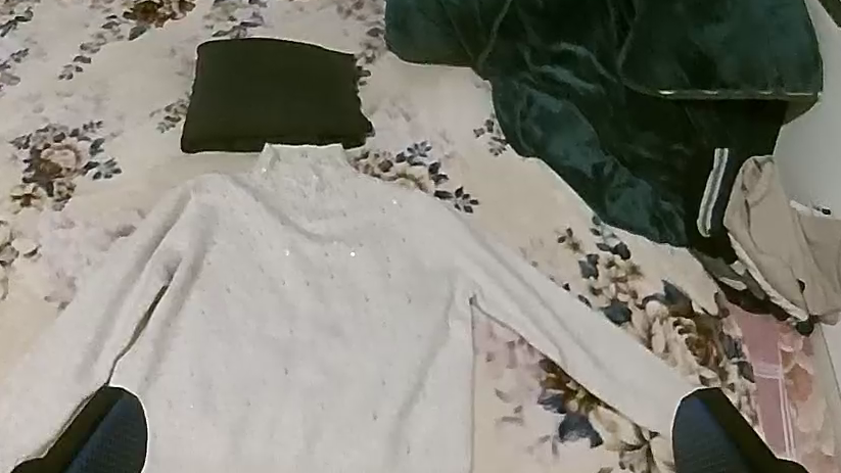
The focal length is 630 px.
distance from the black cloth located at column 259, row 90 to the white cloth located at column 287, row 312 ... 437 mm
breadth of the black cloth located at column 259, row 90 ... 296 mm
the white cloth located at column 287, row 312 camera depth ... 825 mm
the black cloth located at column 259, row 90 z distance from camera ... 1072 mm
